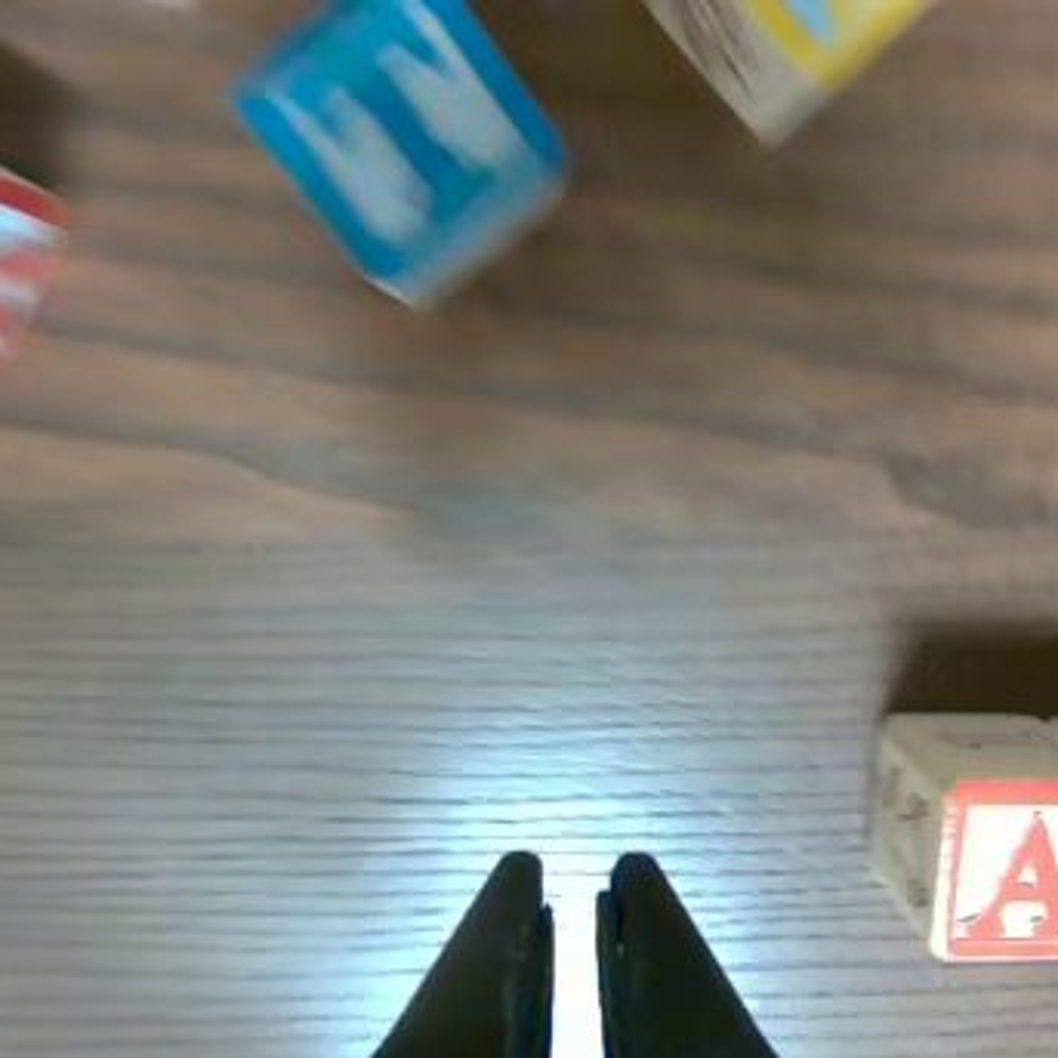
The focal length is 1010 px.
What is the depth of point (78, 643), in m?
0.166
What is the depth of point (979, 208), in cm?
16.3
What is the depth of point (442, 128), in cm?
12.7
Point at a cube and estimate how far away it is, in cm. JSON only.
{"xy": [778, 50], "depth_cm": 13.0}
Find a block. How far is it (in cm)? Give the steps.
Pixel: (387, 106)
Edges: (315, 208), (504, 59)
Span in pixels = sqrt((504 - 315)^2 + (208 - 59)^2) = 241 px
Actual span ≈ 3.0 cm
Depth = focal length * actual span / span in pixels = 1010 * 3.0 / 241 = 12.6 cm
